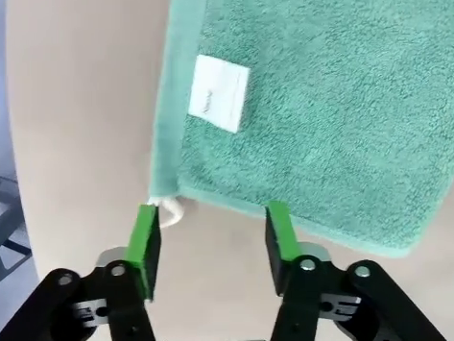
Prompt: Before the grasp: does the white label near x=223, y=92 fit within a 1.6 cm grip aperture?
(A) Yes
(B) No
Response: B

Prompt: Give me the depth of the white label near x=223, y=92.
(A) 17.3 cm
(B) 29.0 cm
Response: A

